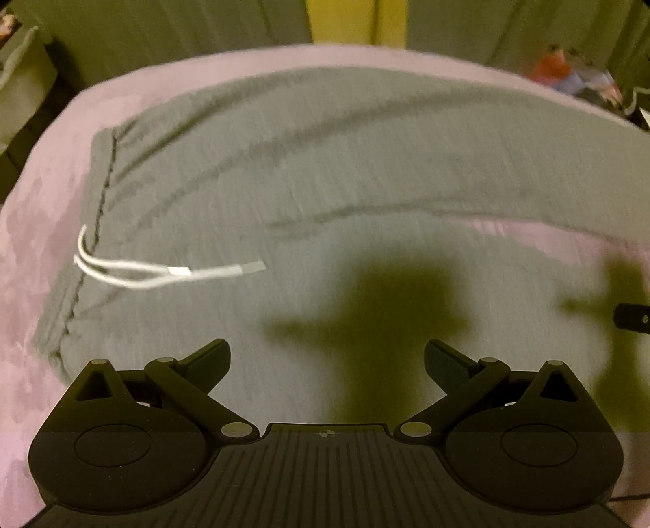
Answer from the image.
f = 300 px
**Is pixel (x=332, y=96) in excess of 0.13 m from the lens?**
yes

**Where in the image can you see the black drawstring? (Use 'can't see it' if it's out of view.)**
can't see it

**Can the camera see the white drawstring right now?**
yes

